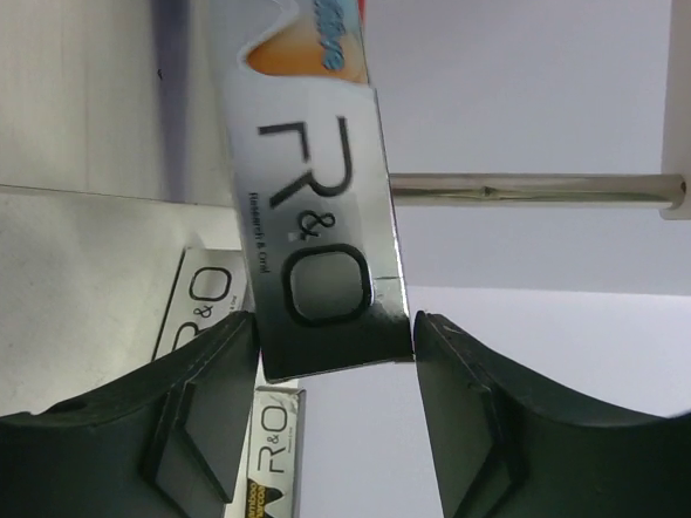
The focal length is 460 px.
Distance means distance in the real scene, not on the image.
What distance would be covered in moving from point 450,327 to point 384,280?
22 millimetres

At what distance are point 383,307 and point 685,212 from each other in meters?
0.294

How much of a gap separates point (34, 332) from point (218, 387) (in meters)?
0.120

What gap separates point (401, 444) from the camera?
0.660 meters

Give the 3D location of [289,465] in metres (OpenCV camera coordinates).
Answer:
(-0.053, 0.199, 0.442)

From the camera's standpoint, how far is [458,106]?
1.605ft

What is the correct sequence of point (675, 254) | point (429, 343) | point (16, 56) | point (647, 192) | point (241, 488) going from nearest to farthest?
1. point (16, 56)
2. point (429, 343)
3. point (647, 192)
4. point (241, 488)
5. point (675, 254)

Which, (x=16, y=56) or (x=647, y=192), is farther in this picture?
(x=647, y=192)

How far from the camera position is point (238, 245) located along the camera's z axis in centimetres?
40.8

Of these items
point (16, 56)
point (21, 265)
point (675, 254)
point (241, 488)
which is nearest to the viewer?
point (16, 56)

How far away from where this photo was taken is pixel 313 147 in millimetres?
127

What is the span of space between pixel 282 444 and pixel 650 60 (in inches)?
19.63

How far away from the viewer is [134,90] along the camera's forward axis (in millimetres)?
132

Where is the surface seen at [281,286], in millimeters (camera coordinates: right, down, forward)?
(-18, 8, 129)

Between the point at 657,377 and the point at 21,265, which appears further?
the point at 657,377

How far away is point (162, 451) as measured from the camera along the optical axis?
7.1 cm

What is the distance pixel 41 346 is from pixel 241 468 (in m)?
0.300

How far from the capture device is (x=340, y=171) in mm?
128

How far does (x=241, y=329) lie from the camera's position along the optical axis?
12.5cm

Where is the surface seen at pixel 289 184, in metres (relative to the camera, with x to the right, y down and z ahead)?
(-0.015, -0.021, 0.127)

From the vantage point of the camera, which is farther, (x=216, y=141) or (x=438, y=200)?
(x=438, y=200)

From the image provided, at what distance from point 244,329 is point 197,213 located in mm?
215

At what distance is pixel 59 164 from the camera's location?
103 millimetres
